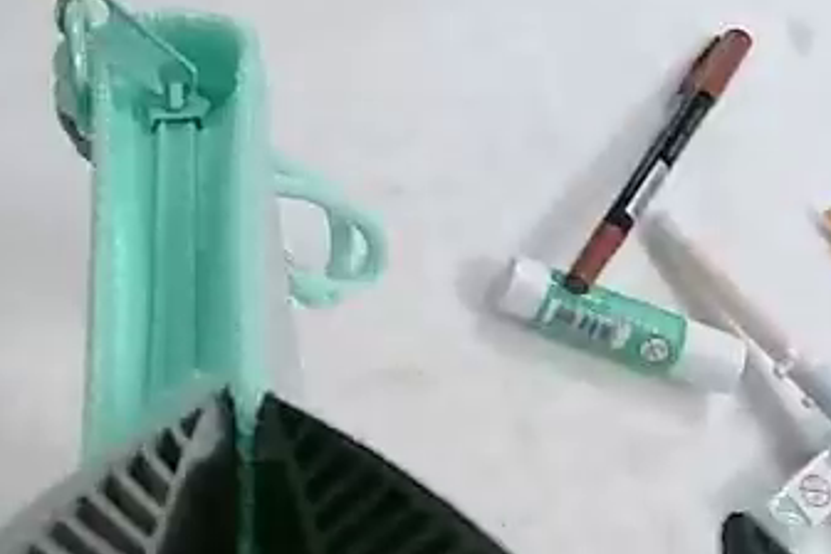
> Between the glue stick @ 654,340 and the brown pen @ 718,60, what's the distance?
Roughly 129 mm in a straight line.
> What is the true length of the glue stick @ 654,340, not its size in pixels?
around 86 mm
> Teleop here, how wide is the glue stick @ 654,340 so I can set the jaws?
Somewhere near 21 mm.
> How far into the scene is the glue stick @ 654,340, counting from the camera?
It's 386 mm away.
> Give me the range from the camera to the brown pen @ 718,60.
I'd estimate 448 mm.
